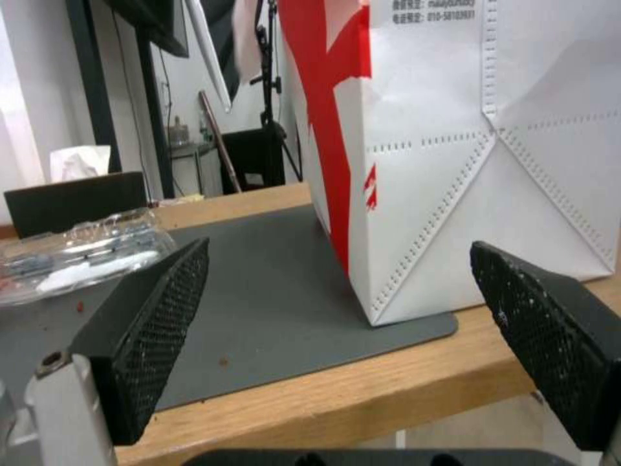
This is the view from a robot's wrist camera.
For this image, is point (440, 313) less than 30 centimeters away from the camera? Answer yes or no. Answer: Yes
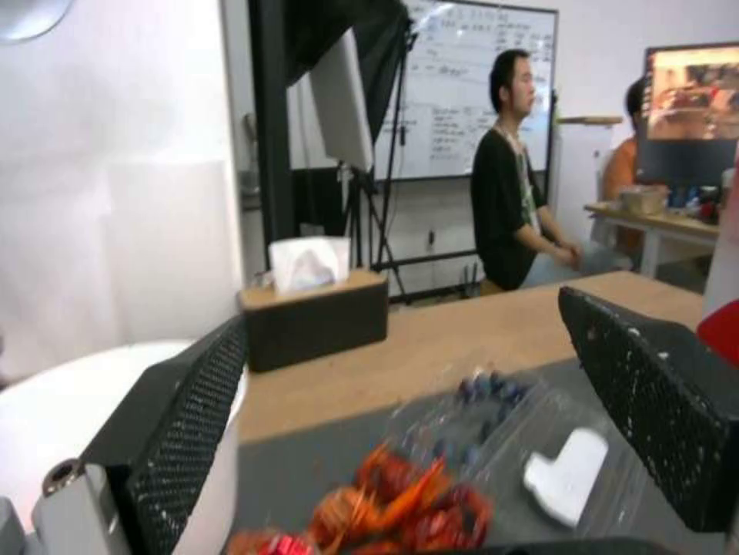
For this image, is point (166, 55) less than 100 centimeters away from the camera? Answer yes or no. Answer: Yes
